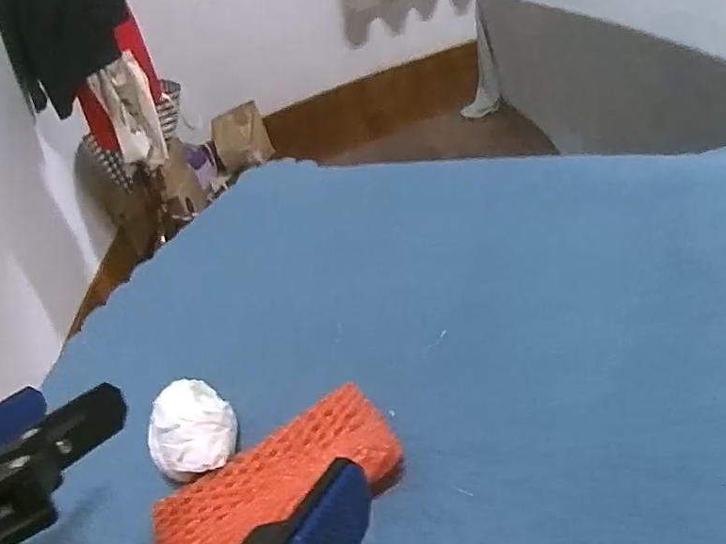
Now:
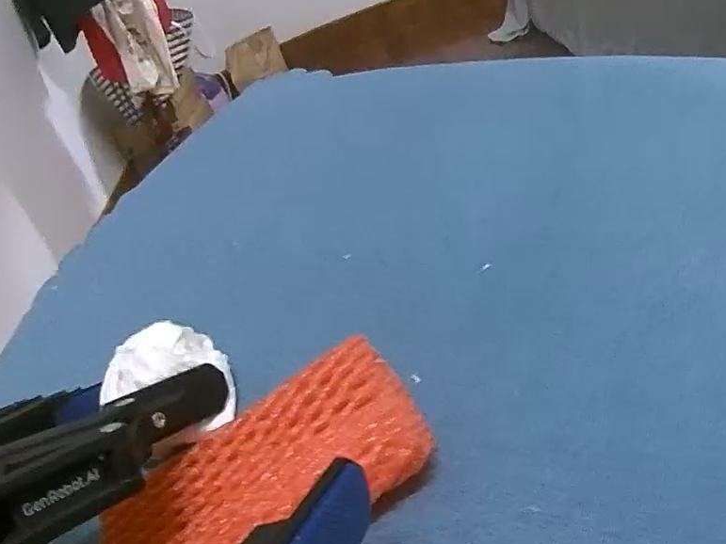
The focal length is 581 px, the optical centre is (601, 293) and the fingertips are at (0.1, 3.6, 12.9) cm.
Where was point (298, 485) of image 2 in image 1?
[301, 489]
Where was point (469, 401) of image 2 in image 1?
[436, 429]
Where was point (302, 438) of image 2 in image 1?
[312, 452]
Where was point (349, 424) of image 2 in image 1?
[345, 442]
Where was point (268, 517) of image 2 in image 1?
[269, 518]
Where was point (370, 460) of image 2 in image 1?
[362, 460]
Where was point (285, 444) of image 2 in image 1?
[300, 458]
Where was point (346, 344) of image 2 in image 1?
[343, 388]
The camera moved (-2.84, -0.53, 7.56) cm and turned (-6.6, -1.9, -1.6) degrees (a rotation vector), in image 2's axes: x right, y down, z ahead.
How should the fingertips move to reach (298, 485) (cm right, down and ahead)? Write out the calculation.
Same point in image 1: (301, 489)
Lens distortion: too large to triangulate
Depth by eye ~ 15.1 cm
Right of the camera ~ -9.1 cm
Down from the camera ~ 5.8 cm
From the fingertips = (right, down, depth) - fingertips = (-9.1, 5.8, 15.1) - (0.1, 3.6, 12.9) = (-9.2, 2.2, 2.2) cm
Would closing now pinch that exact spot? no
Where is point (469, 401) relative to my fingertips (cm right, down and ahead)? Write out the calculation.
Same point in image 1: (436, 429)
Lens distortion: too large to triangulate
Depth by eye ~ 18.0 cm
Right of the camera = (x - centre x) * depth / focal length = (469 - 601) * 18.0 / 581 = -4.1 cm
Down from the camera = (y - centre y) * depth / focal length = (401 - 293) * 18.0 / 581 = 3.3 cm
From the fingertips = (right, down, depth) - fingertips = (-4.1, 3.3, 18.0) - (0.1, 3.6, 12.9) = (-4.2, -0.3, 5.1) cm
Would closing now pinch that exact spot? no
